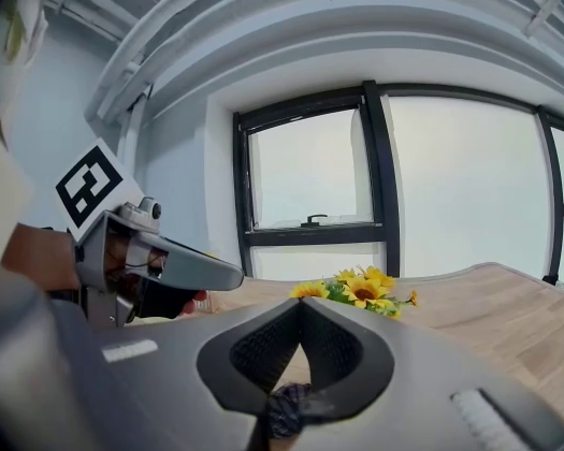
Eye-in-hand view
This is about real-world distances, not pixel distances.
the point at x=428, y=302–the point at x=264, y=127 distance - 121.2 cm
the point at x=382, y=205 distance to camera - 74.4 cm
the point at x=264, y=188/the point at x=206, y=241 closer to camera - The point at x=206, y=241
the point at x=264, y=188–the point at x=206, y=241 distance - 51.2 cm
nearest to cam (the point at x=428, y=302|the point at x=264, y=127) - The point at x=428, y=302
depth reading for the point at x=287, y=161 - 101.4 cm
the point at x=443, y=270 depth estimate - 69.8 cm
